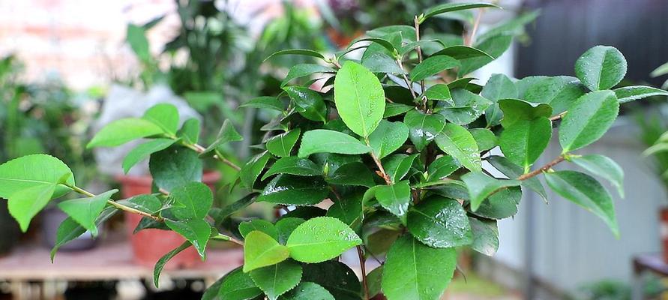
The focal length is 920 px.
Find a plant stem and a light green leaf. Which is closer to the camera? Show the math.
Plant stem: at (115, 203), depth ≈ 77.2 cm
Light green leaf: at (124, 132), depth ≈ 94.0 cm
Depths: 77.2 < 94.0
Closer to the camera: plant stem
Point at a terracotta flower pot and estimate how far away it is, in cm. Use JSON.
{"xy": [155, 237], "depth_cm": 166.1}
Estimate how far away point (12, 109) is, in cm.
194.1
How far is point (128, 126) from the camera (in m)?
0.94
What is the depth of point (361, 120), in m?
0.77
